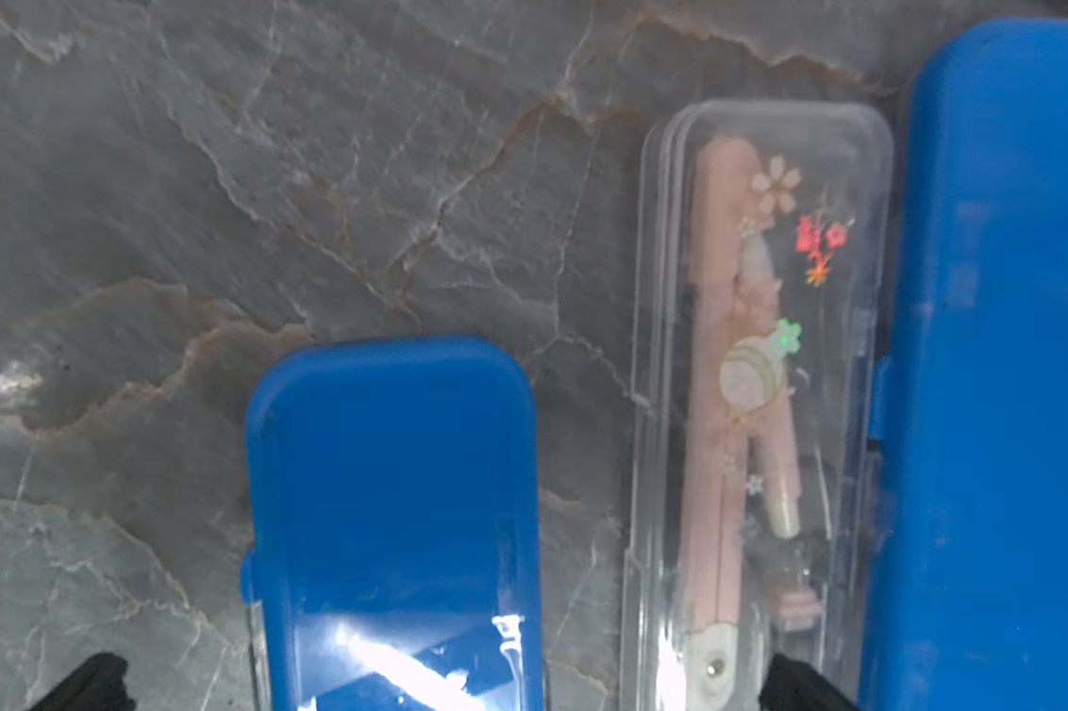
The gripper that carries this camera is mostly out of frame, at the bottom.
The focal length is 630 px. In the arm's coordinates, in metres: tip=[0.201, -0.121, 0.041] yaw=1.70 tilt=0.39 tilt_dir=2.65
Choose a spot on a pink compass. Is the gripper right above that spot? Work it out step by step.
Pink compass: at (750, 453)
Going straight down, the gripper lands at: (423, 616)
Offset right in the picture: about 0.065 m
Offset up in the picture: about 0.023 m
Picture right, in the arm's axes = (cos(yaw), sin(yaw)) = (cos(1.70), sin(1.70)) = (-0.129, 0.992)
Picture up, in the arm's axes = (-sin(yaw), cos(yaw)) = (-0.992, -0.129)
Move = offset right * picture right + offset up * picture up = 0.065 * (-0.129, 0.992) + 0.023 * (-0.992, -0.129) = (-0.031, 0.062) m
Target = tip + move = (0.201, -0.121) + (-0.031, 0.062) = (0.170, -0.059) m
Length of the move = sqrt((-0.031)^2 + 0.062^2) = 0.069 m
Lined up (within 0.02 m)? 0.069 >= 0.02, so no
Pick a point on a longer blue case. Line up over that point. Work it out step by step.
Longer blue case: at (1043, 406)
Going straight down, the gripper lands at: (423, 616)
Offset right in the picture: about 0.115 m
Offset up in the picture: about 0.032 m
Picture right, in the arm's axes = (cos(yaw), sin(yaw)) = (cos(1.70), sin(1.70)) = (-0.129, 0.992)
Picture up, in the arm's axes = (-sin(yaw), cos(yaw)) = (-0.992, -0.129)
Move = offset right * picture right + offset up * picture up = 0.115 * (-0.129, 0.992) + 0.032 * (-0.992, -0.129) = (-0.047, 0.110) m
Target = tip + move = (0.201, -0.121) + (-0.047, 0.110) = (0.154, -0.011) m
Length of the move = sqrt((-0.047)^2 + 0.110^2) = 0.120 m
Lined up to begin with (within 0.02 m)? 0.120 >= 0.02, so no
